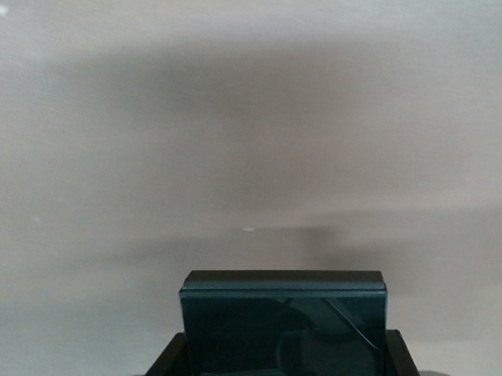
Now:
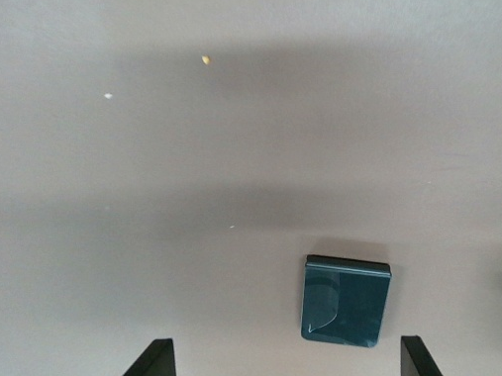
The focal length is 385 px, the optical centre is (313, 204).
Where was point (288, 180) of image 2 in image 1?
[338, 139]
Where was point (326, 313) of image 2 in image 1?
hidden
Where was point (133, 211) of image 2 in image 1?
[78, 220]
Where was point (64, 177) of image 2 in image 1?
out of view
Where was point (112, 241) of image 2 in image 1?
[52, 274]
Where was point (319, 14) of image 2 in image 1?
out of view
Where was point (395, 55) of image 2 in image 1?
out of view
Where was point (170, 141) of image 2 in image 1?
[126, 90]
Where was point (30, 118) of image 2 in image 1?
out of view
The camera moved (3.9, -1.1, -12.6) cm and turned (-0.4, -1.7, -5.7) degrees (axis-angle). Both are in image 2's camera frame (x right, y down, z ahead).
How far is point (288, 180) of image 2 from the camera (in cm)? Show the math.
Match in image 1: (338, 139)
Lens distortion: small
With the camera's turn undone = (338, 139) rotated by (0.4, 1.7, 5.7) degrees = (356, 139)
Shift in x = 356 - 288 = 68 px
Pixels from centre = 356 - 313 = 43 px
Depth = (focal length * move right - pixels from centre * move ahead) / shift = (385 * 3.9 - 43 * (-12.6)) / 68 = (1501.5 - (-541.8)) / 68 = 2043.3 / 68 = 30.0 cm
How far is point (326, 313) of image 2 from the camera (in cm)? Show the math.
Match in image 1: hidden, so can't triangulate
Depth ≈ 33.5 cm
